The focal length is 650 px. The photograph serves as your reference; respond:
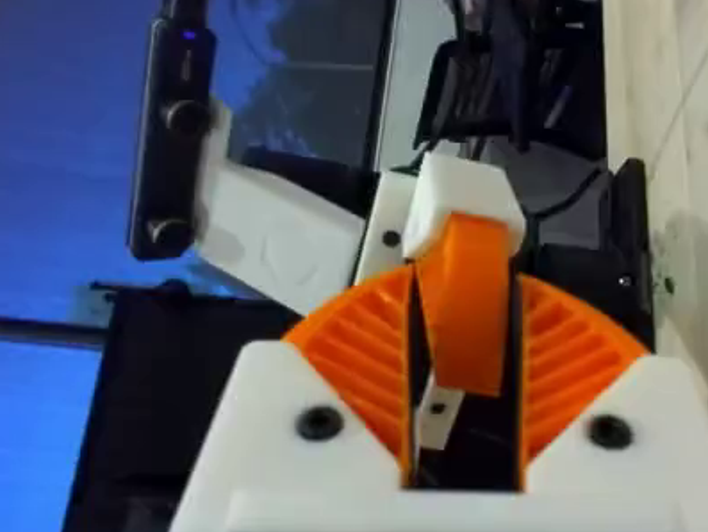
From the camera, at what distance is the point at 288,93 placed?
2.714m

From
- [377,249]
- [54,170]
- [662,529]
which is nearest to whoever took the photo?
[662,529]

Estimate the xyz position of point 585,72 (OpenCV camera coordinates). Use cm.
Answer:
(62.9, -52.9, 170.3)

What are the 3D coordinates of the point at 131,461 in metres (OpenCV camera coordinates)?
(-0.620, 0.552, 1.959)

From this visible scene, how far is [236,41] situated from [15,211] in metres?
1.060

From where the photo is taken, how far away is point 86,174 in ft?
8.586

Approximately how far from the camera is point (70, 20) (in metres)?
2.791

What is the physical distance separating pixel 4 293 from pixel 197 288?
0.661 m

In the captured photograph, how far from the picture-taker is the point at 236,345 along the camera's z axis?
2.101m

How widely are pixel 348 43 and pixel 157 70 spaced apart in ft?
8.508

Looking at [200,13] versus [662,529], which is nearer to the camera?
[662,529]

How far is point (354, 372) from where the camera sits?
133mm

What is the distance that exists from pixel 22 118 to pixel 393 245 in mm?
2770

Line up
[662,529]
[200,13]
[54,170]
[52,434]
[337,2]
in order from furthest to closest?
[337,2] > [54,170] > [52,434] > [200,13] > [662,529]

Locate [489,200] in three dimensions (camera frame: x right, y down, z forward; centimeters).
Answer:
(4.6, -2.2, 21.9)

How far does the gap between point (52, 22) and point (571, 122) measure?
213.3 cm

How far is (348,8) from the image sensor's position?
2.818 metres

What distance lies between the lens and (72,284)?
2502 millimetres

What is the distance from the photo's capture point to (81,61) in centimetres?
274.2

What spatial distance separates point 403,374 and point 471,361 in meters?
0.034

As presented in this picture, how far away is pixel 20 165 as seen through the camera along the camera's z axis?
2.625 m

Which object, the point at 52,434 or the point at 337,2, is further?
the point at 337,2

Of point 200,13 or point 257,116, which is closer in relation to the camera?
point 200,13
